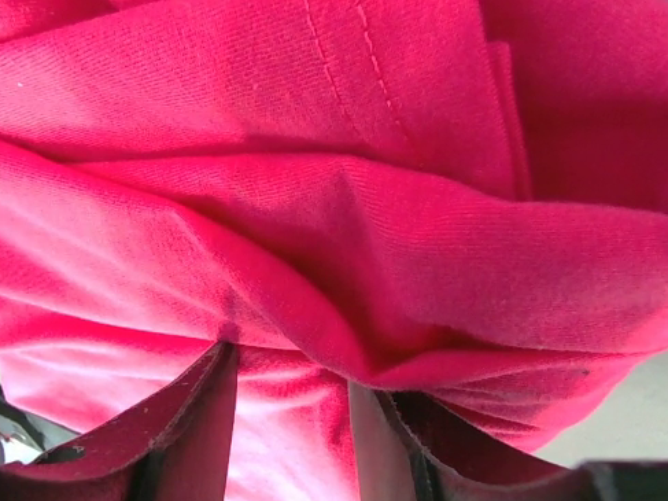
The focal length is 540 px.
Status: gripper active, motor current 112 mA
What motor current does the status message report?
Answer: 112 mA
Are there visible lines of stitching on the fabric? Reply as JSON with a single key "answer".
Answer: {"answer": "yes"}
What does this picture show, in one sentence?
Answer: It shows a close-up of a gripper's two dark fingers at a crumpled, bright pinkish-red piece of fabric.
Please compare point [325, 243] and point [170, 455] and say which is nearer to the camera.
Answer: point [170, 455]
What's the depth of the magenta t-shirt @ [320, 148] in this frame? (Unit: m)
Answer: about 0.088 meters
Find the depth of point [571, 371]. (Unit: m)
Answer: about 0.099 meters
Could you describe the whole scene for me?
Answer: A bright pinkish-red piece of fabric fills most of the view, bunched into soft folds with some stitching near the top. Two dark gripper fingers reach in from the bottom and press into the cloth. A bit of pale surface shows at the lower right.
